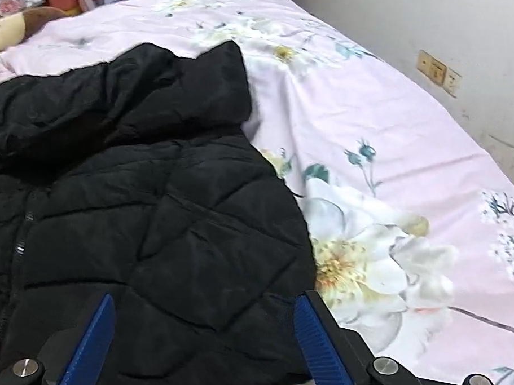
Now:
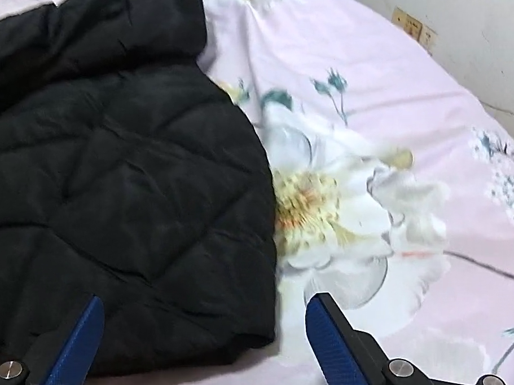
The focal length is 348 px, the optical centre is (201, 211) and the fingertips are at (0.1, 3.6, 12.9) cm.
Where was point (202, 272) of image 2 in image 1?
[261, 327]
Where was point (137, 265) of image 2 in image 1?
[208, 320]
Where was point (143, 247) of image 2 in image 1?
[212, 306]
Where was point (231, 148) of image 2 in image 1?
[280, 222]
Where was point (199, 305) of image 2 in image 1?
[258, 352]
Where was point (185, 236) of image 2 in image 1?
[247, 298]
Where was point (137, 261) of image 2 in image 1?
[208, 317]
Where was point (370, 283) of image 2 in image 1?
[387, 334]
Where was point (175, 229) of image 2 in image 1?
[238, 292]
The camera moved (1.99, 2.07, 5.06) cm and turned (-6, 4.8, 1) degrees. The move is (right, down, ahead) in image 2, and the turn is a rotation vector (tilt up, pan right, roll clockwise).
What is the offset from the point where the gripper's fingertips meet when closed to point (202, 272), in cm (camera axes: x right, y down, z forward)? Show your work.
Same point in image 1: (261, 327)
Lens distortion: too large to triangulate
Depth ~ 16.8 cm
Right of the camera = (x - centre x) * depth / focal length = (202 - 201) * 16.8 / 348 = 0.0 cm
Down from the camera = (y - centre y) * depth / focal length = (272 - 211) * 16.8 / 348 = 2.9 cm
Offset = (right, down, depth) - fingertips = (0.0, 2.9, 16.8) - (0.1, 3.6, 12.9) = (-0.1, -0.7, 3.9) cm
Would the fingertips close on that exact spot? no
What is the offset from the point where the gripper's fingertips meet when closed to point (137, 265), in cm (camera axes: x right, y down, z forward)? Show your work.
Same point in image 1: (208, 320)
Lens distortion: small
With the camera's turn undone = (208, 320) rotated by (6, -4.8, -1) degrees = (181, 281)
Shift in x = 181 - 137 = 44 px
Pixels from centre = 181 - 201 = -20 px
Depth = (focal length * move right - pixels from centre * move ahead) / shift = (348 * 1.99 - (-20) * 5.06) / 44 = (692.52 - (-101.2)) / 44 = 793.72 / 44 = 18.0 cm
Right of the camera = (x - centre x) * depth / focal length = (137 - 201) * 18.0 / 348 = -3.3 cm
Down from the camera = (y - centre y) * depth / focal length = (265 - 211) * 18.0 / 348 = 2.8 cm
Offset = (right, down, depth) - fingertips = (-3.3, 2.8, 18.0) - (0.1, 3.6, 12.9) = (-3.4, -0.8, 5.1) cm
Would the fingertips close on that exact spot? no
